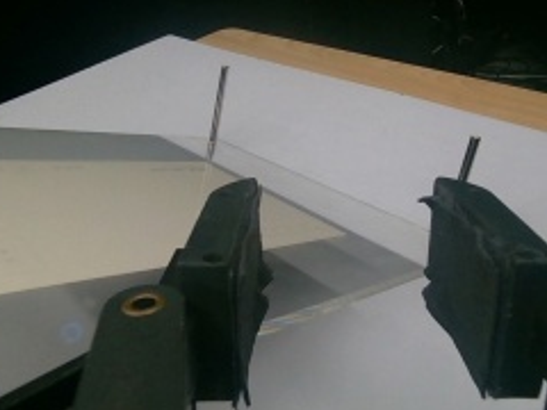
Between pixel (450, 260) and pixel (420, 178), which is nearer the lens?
pixel (450, 260)

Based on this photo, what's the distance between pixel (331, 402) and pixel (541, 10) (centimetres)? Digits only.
178.4

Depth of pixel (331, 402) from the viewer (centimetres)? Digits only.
22.9

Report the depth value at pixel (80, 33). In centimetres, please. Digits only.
106.4

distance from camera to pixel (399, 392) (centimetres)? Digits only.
22.6

